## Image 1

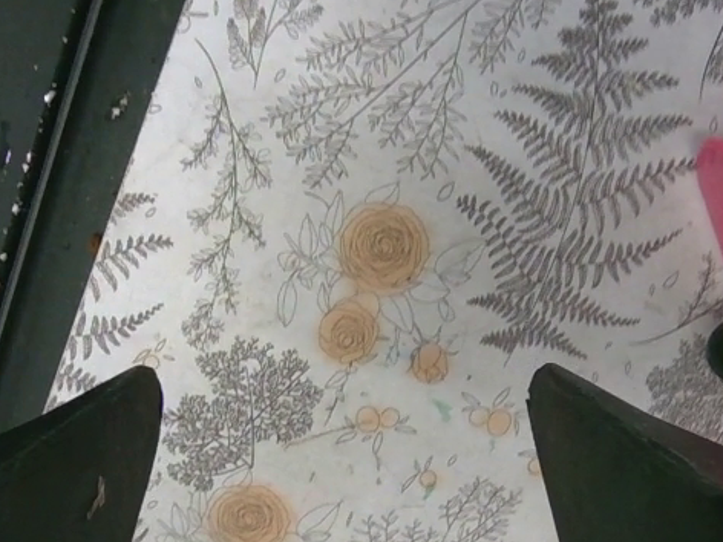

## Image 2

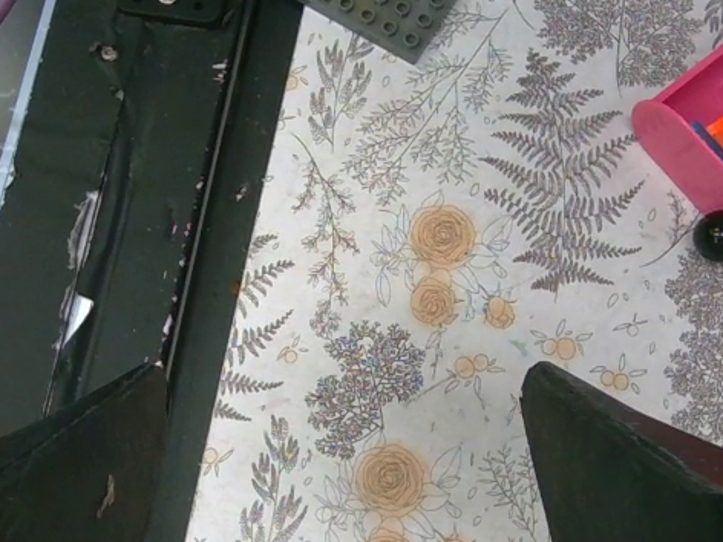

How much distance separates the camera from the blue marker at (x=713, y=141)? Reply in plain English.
Along the camera's viewing axis, the blue marker at (x=713, y=141) is 38.5 centimeters out.
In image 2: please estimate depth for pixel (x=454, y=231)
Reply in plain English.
Seen from the camera, pixel (x=454, y=231) lies at a depth of 40.7 centimeters.
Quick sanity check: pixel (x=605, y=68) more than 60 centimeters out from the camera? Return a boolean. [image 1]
False
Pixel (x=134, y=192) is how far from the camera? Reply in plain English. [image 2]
Pixel (x=134, y=192) sits 41.1 centimeters from the camera.
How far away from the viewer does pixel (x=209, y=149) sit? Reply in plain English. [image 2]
The z-distance from the camera to pixel (x=209, y=149) is 41.8 centimeters.
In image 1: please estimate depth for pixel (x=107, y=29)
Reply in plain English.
The distance from the camera to pixel (x=107, y=29) is 27.1 centimeters.
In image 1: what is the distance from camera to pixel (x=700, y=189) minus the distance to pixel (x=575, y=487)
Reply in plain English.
Seen from the camera, pixel (x=700, y=189) lies further off than pixel (x=575, y=487) by about 17.0 centimeters.
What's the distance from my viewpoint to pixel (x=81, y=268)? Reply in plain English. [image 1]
The camera sees pixel (x=81, y=268) at a depth of 28.9 centimeters.
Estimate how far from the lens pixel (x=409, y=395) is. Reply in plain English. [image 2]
The distance from the camera to pixel (x=409, y=395) is 38.6 centimeters.
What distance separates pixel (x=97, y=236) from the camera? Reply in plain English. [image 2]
Judging by eye, pixel (x=97, y=236) is 40.3 centimeters from the camera.
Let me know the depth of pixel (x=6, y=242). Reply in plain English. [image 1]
The z-distance from the camera to pixel (x=6, y=242) is 28.4 centimeters.
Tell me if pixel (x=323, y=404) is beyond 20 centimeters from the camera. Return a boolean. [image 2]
True
